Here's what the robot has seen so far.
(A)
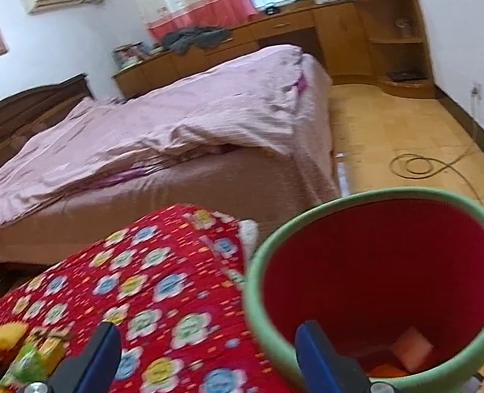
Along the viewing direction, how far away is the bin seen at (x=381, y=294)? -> 0.38 m
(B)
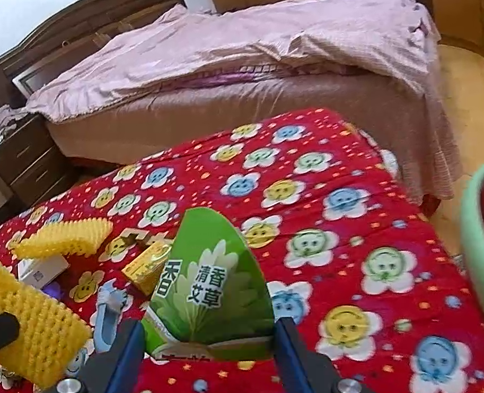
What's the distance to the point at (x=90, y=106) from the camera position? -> 1.37 m
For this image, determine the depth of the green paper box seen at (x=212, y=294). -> 0.11 m
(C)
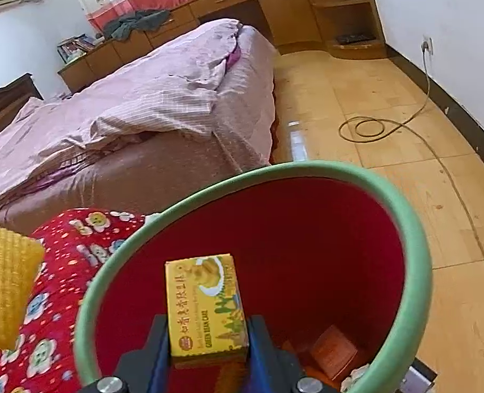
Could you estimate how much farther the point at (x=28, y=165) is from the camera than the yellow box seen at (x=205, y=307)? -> 0.94 m
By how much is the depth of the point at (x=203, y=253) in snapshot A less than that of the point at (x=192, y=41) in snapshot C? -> 1.28 m
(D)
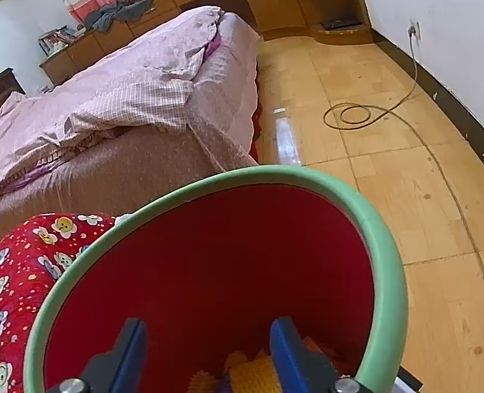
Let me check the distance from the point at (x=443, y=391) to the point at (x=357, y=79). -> 1.55 m
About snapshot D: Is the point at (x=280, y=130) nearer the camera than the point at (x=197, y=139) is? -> no
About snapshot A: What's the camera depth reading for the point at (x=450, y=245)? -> 0.30 m
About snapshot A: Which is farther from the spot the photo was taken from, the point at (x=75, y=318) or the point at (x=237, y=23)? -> the point at (x=237, y=23)
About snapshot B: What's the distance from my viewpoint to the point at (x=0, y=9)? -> 1.49 m
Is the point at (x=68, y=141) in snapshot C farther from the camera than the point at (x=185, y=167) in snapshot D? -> yes
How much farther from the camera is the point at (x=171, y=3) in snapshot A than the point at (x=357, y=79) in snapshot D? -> 1.52 m
